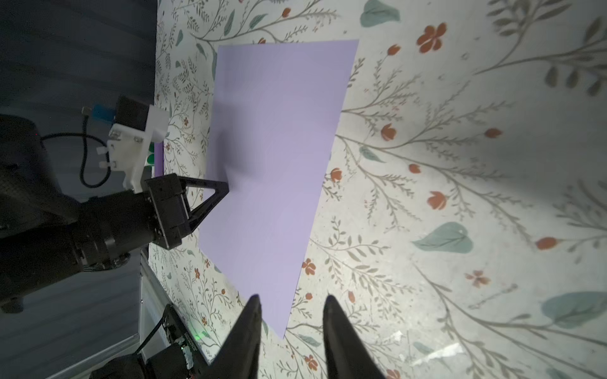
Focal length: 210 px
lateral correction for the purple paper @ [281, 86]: Left
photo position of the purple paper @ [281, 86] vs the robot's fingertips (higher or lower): Higher
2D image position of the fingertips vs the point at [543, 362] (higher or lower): Higher
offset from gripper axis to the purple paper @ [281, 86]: 16 millimeters to the left; 76 millimeters up
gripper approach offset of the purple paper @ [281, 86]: 186 millimeters
